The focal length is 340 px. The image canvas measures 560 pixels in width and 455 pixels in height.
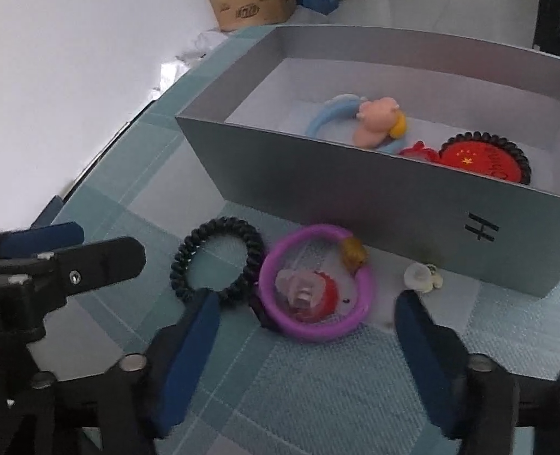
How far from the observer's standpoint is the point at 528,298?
0.115m

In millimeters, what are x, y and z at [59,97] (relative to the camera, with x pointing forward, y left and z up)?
(785, 662, 368)

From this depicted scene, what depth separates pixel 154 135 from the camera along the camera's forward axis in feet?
0.861

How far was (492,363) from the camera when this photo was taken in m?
0.063

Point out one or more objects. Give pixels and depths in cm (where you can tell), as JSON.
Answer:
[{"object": "red charm", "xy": [317, 282], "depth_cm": 13.6}, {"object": "grey box", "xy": [410, 205], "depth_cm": 11.3}, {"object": "pink charm", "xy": [371, 118], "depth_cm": 17.1}, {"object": "red China badge", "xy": [483, 159], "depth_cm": 14.3}, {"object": "black coil hair tie", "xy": [219, 260]}]

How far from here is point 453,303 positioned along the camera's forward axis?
0.416 feet

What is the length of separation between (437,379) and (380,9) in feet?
4.975

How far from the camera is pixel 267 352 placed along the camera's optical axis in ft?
0.460

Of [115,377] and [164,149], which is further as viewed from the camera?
[164,149]

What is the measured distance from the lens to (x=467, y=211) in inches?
3.88

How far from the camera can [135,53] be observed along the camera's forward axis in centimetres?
91.7

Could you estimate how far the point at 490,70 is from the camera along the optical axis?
135 millimetres

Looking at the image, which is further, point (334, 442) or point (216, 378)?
point (216, 378)

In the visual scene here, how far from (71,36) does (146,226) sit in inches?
36.44

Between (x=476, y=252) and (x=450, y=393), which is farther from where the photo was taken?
(x=476, y=252)

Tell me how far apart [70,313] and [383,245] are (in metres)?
0.193

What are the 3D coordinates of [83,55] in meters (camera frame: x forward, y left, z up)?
(0.785, 0.604, 0.496)

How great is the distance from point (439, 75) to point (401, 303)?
0.132 metres
